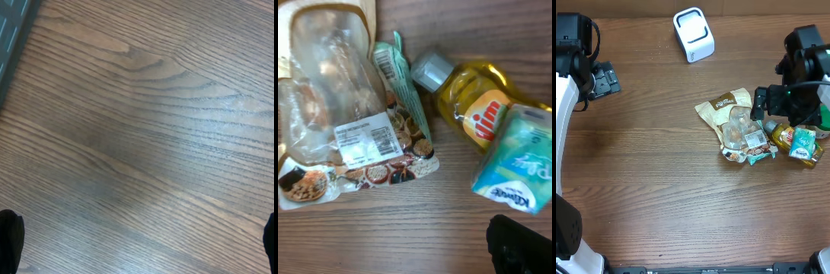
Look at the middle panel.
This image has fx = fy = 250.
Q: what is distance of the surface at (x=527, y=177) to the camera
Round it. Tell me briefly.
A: 19 centimetres or so.
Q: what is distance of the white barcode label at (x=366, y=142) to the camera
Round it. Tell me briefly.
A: 19 centimetres or so.
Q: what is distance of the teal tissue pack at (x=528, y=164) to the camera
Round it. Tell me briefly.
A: 19 centimetres or so.
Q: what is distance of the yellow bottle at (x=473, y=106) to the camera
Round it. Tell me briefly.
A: 20 centimetres or so.
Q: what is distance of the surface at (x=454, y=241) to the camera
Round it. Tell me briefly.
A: 30 centimetres or so.
